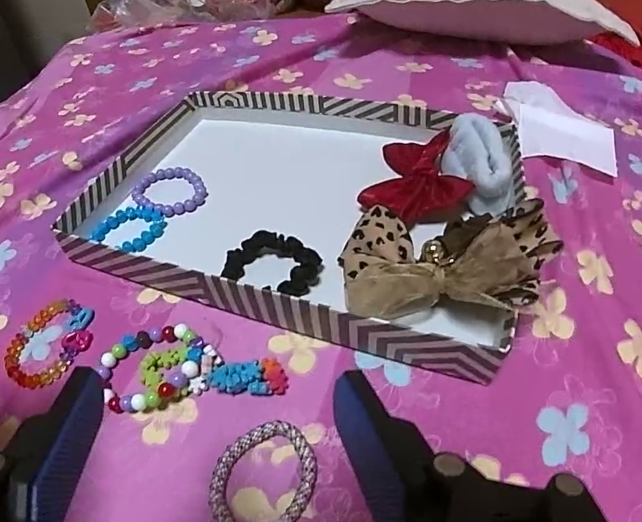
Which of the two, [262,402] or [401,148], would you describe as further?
[401,148]

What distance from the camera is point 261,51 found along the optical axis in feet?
2.002

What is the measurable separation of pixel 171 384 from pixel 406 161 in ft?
0.807

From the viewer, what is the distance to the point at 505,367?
238 millimetres

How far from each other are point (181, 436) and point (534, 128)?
1.292ft

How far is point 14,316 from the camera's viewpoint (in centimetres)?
28.3

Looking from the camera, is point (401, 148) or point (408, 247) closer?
point (408, 247)

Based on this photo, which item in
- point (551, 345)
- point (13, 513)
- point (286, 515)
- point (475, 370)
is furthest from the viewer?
point (551, 345)

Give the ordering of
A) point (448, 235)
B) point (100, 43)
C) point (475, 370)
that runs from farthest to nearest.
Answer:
point (100, 43), point (448, 235), point (475, 370)

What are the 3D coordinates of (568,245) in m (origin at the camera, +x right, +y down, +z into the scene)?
(0.189, -0.011, 0.294)

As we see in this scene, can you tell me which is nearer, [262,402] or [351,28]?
[262,402]

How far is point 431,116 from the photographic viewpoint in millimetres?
369

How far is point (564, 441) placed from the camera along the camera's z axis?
0.203 metres

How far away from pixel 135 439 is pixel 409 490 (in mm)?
197

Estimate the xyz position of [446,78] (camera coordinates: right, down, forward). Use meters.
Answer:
(0.164, -0.219, 0.495)

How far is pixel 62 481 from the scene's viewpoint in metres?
0.069

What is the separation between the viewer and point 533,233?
22.5 cm

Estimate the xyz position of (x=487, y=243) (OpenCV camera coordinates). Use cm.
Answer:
(9.2, -0.9, 22.8)

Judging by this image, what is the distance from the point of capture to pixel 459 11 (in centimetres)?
47.9

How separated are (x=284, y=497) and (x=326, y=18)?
0.705 m

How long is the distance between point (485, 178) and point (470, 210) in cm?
3.7

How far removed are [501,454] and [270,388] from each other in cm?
13.4

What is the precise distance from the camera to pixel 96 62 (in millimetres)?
648
